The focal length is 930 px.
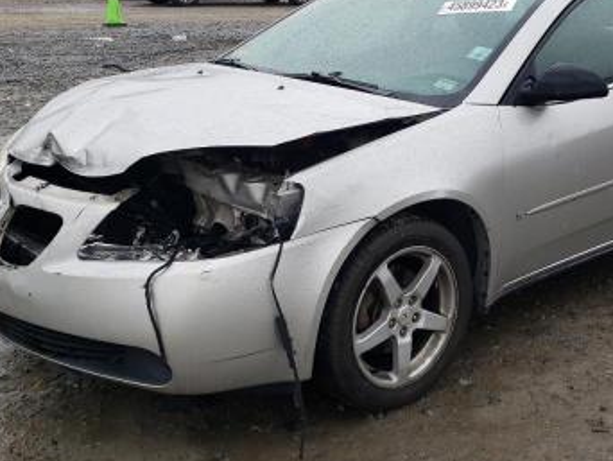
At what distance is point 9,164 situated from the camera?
11.6 feet

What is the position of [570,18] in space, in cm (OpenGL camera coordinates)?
(114, 91, -388)

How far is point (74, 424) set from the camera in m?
3.33

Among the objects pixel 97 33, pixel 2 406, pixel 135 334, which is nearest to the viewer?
pixel 135 334

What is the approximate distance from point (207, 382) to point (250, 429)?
0.39m

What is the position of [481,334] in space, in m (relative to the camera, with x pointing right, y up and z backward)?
(0.76, -0.45, -3.99)

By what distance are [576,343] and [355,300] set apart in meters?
1.27

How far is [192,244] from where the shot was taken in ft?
9.86

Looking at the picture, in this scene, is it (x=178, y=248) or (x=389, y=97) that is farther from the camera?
(x=389, y=97)

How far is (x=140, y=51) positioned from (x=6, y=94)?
297 centimetres

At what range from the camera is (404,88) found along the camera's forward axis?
362cm

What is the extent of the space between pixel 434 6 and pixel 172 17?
13345 mm

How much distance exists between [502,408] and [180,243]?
52.1 inches

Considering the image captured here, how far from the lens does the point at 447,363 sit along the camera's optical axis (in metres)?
3.49

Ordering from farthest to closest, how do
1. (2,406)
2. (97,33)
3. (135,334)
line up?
(97,33)
(2,406)
(135,334)

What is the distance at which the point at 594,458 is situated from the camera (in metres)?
3.05

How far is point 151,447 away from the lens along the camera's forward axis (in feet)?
10.4

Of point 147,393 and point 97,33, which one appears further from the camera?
point 97,33

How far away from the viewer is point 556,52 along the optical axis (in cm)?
379

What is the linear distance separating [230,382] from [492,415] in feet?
3.22

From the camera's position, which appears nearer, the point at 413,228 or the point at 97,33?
the point at 413,228

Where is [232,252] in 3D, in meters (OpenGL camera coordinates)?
(-0.23, -0.07, -2.93)

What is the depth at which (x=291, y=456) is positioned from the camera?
3.11 meters
